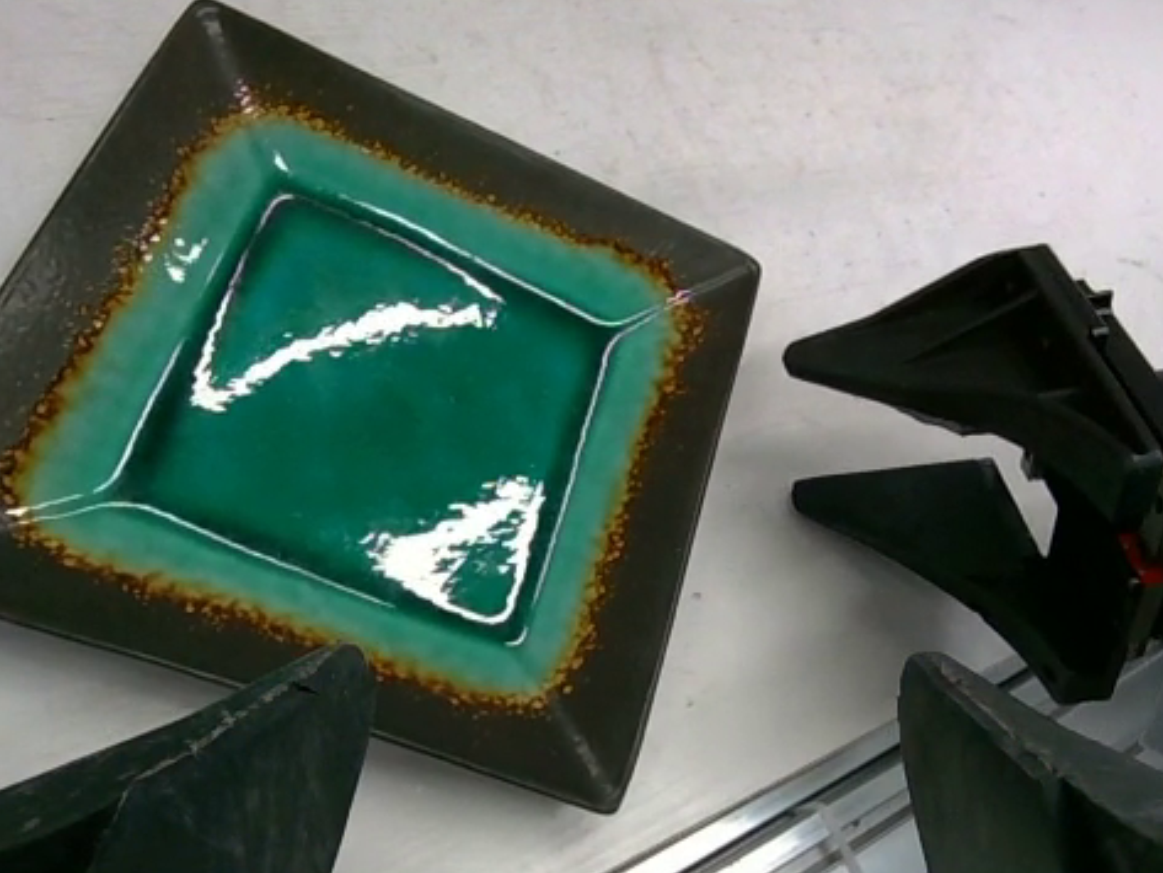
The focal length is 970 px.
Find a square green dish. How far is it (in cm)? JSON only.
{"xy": [330, 367], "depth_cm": 30.0}
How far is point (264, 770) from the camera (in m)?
0.112
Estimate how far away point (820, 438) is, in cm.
37.6
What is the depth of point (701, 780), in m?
0.320
